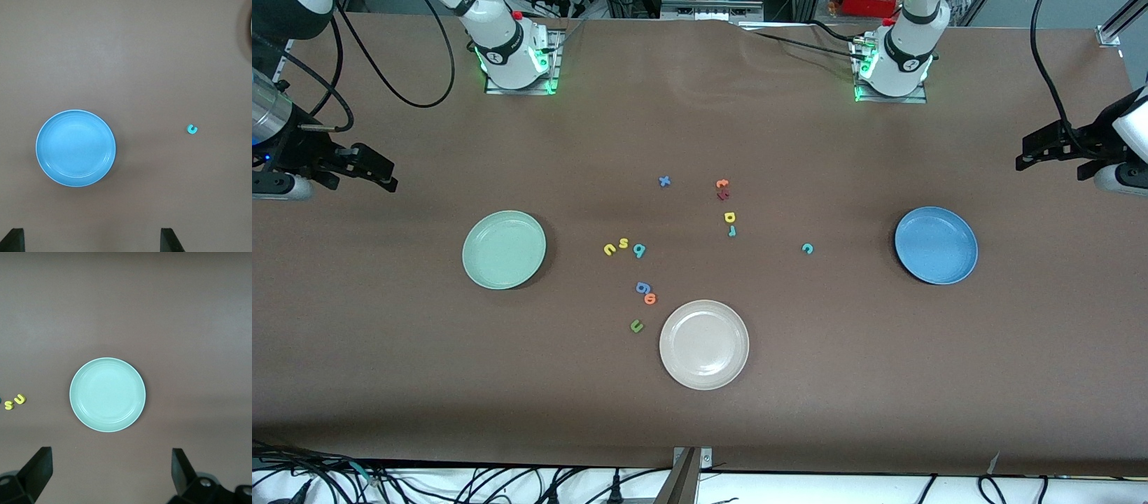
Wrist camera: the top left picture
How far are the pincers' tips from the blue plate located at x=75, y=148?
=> Estimated at 44.3 cm.
